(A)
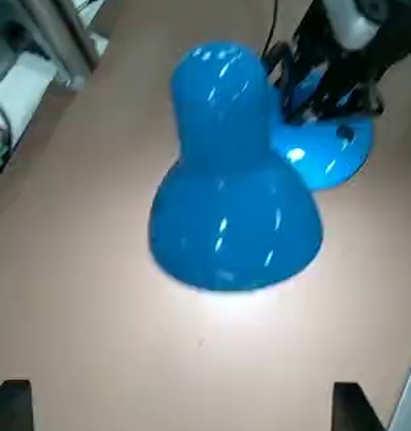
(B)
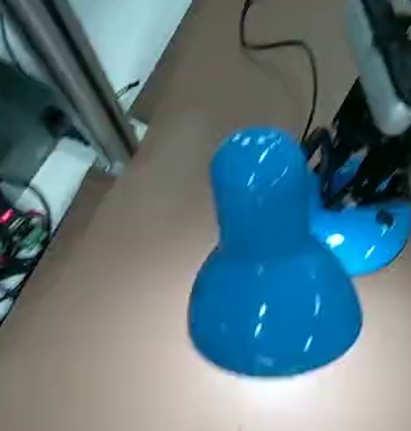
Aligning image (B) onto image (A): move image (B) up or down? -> up
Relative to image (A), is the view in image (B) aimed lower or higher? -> higher
